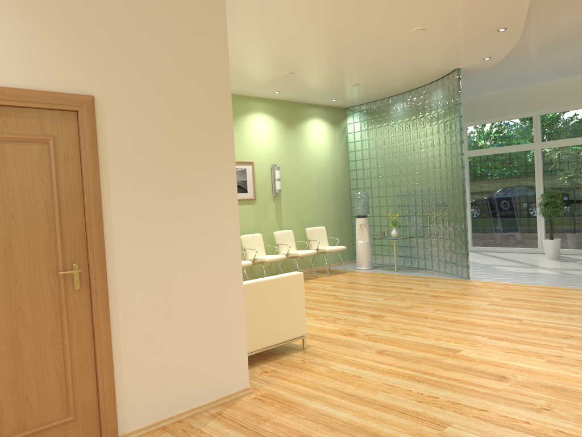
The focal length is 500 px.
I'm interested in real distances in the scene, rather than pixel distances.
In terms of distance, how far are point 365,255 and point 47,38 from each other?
25.4 ft

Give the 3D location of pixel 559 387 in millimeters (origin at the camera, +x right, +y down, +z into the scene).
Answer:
(1901, 1193, 3568)

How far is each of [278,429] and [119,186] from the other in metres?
1.81

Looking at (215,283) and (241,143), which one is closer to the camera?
(215,283)

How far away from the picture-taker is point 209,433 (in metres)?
3.16

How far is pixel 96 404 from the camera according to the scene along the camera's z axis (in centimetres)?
302

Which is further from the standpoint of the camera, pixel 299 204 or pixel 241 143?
pixel 299 204

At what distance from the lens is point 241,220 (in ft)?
29.3

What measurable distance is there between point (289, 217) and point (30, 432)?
23.6 ft

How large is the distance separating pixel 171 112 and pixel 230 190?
0.69m

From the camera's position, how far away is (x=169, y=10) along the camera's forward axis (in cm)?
338

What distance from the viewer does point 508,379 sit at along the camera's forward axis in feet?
12.3

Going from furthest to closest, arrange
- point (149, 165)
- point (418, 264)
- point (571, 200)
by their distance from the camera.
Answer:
point (571, 200) → point (418, 264) → point (149, 165)

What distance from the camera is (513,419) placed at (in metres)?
3.12

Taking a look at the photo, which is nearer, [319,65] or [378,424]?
[378,424]

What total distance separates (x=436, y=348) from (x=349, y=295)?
277cm

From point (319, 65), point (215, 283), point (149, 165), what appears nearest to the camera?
point (149, 165)

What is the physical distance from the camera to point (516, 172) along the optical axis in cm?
1095

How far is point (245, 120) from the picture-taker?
901 cm

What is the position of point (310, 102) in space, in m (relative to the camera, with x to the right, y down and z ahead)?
(0.38, -2.30, 9.97)

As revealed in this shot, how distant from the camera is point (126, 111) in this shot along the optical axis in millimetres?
3164

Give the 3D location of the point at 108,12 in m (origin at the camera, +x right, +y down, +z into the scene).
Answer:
(-1.12, -1.27, 3.10)

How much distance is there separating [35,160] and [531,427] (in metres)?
3.26
